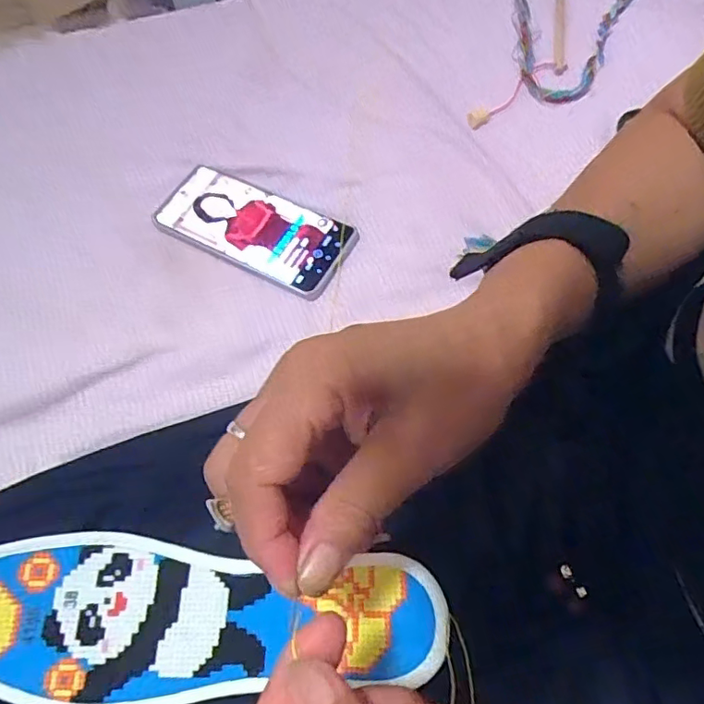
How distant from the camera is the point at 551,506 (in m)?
0.281

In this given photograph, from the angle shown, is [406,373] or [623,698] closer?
[406,373]

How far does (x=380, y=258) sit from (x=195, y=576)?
280 millimetres

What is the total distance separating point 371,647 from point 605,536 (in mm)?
124

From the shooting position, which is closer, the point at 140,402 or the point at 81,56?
the point at 140,402

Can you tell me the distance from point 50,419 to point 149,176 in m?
0.236

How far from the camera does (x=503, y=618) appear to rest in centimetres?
27.3

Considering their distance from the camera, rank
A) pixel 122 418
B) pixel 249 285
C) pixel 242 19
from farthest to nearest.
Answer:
1. pixel 242 19
2. pixel 249 285
3. pixel 122 418

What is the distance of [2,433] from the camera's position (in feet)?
1.272

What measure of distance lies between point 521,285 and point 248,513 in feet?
0.428

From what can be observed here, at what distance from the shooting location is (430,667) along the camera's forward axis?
24.0cm

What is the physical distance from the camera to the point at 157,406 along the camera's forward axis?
398 mm

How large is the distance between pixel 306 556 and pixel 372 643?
0.335 feet

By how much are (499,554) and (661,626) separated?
2.95 inches

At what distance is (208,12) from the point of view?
2.143ft

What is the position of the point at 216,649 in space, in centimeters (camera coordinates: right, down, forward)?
(-6.2, 13.7, 25.7)

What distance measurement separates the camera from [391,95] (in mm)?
582

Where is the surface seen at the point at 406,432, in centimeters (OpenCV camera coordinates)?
(1.7, 2.5, 17.5)

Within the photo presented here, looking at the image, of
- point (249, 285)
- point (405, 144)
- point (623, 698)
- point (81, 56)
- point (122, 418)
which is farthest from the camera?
point (81, 56)

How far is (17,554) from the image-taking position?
259mm

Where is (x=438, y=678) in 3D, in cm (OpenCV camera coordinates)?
(3.7, 13.9, 23.9)

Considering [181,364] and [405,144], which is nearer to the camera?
[181,364]

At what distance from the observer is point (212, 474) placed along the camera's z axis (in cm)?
19.4
